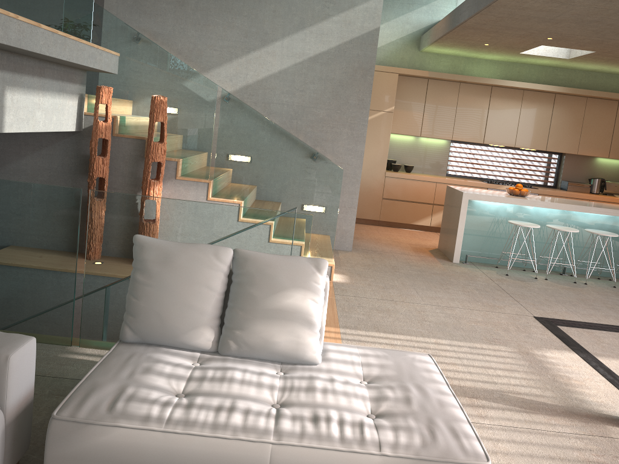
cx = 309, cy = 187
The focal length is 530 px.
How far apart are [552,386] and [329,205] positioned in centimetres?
255

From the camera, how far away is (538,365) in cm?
381

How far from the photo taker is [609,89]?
29.9ft

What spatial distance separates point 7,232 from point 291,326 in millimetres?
1902

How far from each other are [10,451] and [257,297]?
1.11 meters

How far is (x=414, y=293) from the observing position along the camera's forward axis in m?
5.19

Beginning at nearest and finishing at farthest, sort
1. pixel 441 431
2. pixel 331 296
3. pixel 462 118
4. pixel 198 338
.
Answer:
pixel 441 431
pixel 198 338
pixel 331 296
pixel 462 118

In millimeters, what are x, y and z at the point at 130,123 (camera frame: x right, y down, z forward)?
(-1745, -622, 5220)

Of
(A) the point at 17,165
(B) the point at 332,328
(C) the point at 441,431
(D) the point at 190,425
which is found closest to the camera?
(D) the point at 190,425

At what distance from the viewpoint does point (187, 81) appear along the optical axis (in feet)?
17.0

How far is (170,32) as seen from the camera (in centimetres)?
641

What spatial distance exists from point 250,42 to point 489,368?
4512 millimetres

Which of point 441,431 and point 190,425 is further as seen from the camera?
point 441,431

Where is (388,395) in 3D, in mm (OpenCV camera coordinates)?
(335, 885, 2270)

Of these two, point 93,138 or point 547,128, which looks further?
point 547,128

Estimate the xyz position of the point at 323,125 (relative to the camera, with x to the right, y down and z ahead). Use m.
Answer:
(0.17, -0.75, 6.54)

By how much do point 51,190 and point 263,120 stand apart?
7.93 feet

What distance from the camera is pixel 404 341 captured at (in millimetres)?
3966

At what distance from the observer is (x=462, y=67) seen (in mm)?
9068

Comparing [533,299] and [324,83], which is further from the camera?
[324,83]

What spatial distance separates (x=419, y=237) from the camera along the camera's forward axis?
26.8 ft

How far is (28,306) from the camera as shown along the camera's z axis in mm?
3239

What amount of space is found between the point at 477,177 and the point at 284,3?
16.0ft
